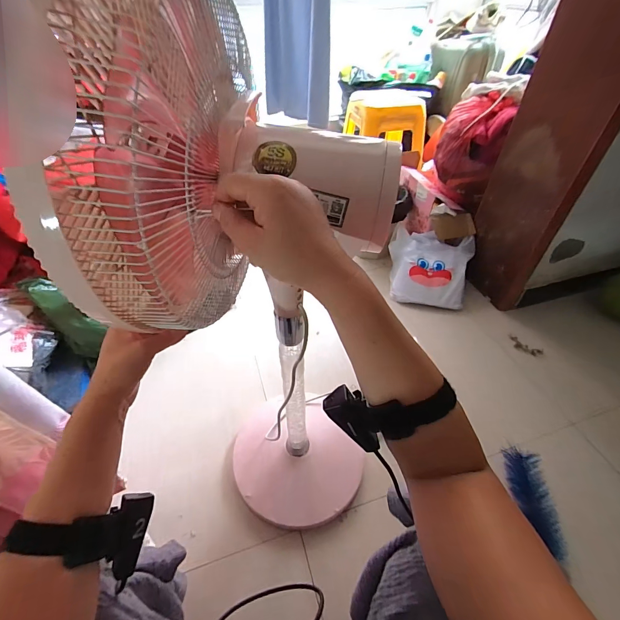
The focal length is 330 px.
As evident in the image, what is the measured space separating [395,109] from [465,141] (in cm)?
45.8

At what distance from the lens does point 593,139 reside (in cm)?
86.0

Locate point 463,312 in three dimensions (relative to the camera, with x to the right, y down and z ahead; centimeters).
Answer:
(64.7, 1.1, 139.5)

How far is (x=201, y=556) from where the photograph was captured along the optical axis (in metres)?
0.749

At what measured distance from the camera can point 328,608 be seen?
2.192 feet

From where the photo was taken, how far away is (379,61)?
2093mm

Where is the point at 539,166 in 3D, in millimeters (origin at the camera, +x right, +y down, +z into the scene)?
(720, -450, 1037)

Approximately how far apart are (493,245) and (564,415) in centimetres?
66.4

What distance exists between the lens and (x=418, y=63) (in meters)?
2.028

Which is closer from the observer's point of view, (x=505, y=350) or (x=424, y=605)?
(x=424, y=605)

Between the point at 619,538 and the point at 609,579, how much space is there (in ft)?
0.559

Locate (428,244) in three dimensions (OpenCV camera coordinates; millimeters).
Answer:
(510, -282, 1425)

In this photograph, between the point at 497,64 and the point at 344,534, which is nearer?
the point at 344,534

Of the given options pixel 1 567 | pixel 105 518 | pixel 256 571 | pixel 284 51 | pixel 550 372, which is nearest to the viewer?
pixel 1 567

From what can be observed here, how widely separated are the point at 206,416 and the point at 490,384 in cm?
111.8

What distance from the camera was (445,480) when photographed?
29.0cm

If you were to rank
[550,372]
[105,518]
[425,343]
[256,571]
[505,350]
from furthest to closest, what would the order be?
[425,343] → [505,350] → [550,372] → [256,571] → [105,518]

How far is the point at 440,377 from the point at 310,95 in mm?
1777

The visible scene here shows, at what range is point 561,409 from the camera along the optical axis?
1.085 meters

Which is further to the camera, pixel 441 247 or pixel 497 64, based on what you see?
pixel 497 64

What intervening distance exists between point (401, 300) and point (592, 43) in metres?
0.910

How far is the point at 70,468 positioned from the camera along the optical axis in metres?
0.306

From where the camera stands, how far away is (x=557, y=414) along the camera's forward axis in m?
1.094
